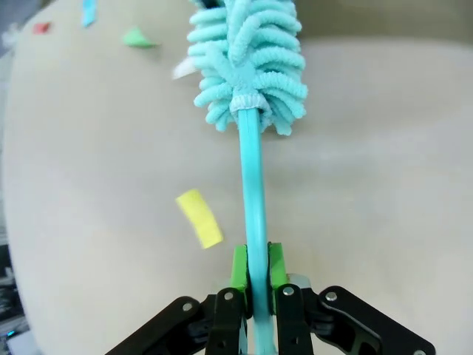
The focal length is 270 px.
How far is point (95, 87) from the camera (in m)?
0.256
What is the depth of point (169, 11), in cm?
23.6
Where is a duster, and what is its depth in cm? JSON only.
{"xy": [248, 52], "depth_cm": 12.0}
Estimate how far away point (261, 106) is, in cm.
12.3
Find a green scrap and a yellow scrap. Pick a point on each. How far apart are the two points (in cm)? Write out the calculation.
Green scrap: pixel (137, 38), depth ≈ 24.0 cm
Yellow scrap: pixel (199, 219), depth ≈ 23.0 cm
Difference in the image plane ≈ 19.7 cm
Depth difference = 24.0 - 23.0 = 1.0 cm
Straight-line distance = √(difference in the image plane² + depth difference²) = √(19.7² + 1.0²) = 19.7 cm
